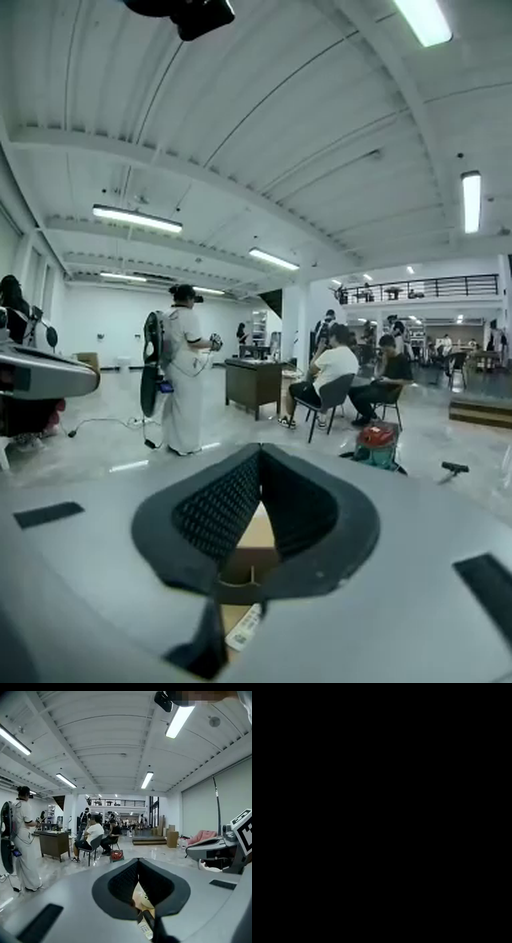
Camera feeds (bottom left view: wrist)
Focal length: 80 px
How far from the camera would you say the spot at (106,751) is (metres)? 1.79
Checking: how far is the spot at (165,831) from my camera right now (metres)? 4.20
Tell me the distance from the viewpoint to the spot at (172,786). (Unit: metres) 3.42
